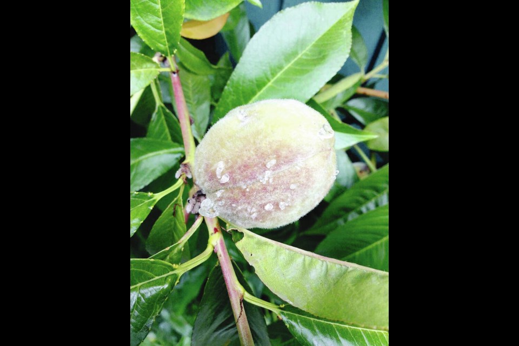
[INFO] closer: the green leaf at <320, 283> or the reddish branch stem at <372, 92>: green leaf
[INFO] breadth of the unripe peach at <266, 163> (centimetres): 4.4
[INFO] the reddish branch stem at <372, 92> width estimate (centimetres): 0.4
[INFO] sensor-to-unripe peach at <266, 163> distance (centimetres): 14.0
